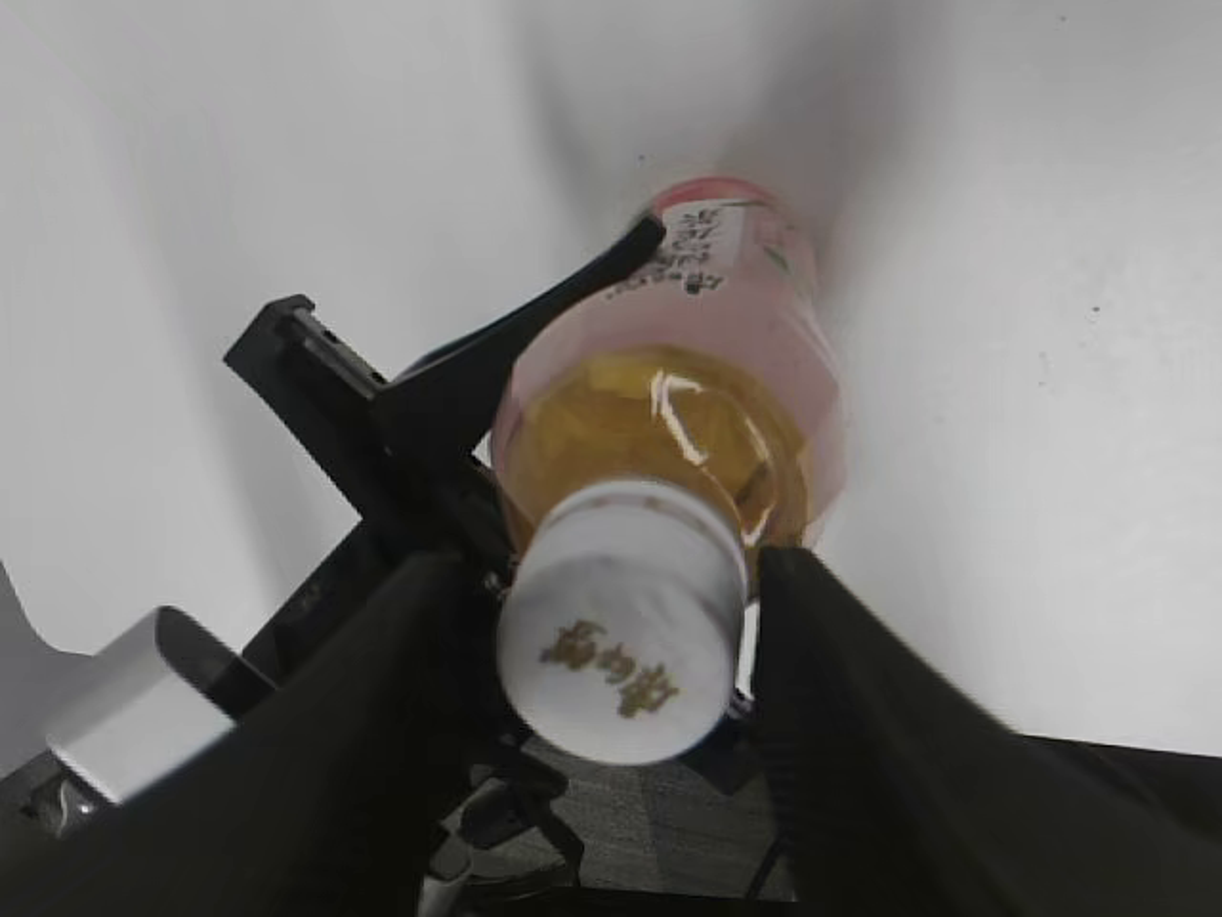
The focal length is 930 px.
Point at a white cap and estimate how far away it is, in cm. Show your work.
Position in the image: (621, 619)
Edges: (600, 762), (643, 480)
Apparent size = sqrt((643 - 600)^2 + (762 - 480)^2) = 285 px
Real size: about 3.3 cm
Depth = focal length * real size / apparent size = 930 * 3.3 / 285 = 10.8 cm
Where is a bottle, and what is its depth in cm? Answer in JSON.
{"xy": [669, 440], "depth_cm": 13.4}
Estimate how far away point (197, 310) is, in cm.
45.3
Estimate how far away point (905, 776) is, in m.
0.07
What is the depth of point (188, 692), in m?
0.14
